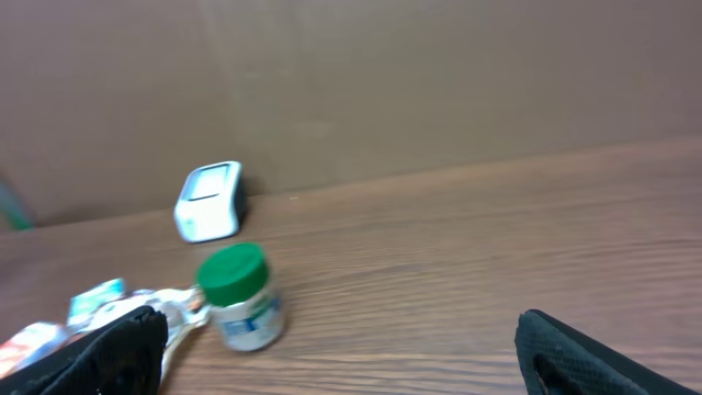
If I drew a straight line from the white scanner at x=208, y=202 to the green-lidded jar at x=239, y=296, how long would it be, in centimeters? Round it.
28 cm

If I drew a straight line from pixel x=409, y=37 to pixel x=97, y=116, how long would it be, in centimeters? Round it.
61 cm

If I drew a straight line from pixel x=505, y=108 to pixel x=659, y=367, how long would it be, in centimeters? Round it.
40 cm

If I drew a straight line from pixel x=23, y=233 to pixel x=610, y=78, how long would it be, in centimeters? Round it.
121 cm

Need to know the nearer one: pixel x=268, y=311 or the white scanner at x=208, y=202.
Pixel x=268, y=311

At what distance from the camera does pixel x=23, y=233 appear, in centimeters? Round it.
83 cm

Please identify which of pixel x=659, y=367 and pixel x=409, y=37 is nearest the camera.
Pixel x=659, y=367

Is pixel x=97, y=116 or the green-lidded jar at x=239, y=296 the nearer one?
The green-lidded jar at x=239, y=296

